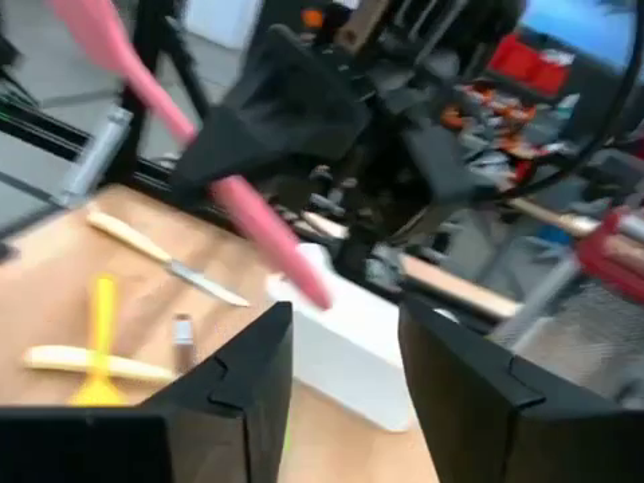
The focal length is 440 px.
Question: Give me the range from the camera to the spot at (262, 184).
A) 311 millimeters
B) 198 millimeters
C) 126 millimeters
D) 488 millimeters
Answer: B

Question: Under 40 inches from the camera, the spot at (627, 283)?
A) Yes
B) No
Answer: A

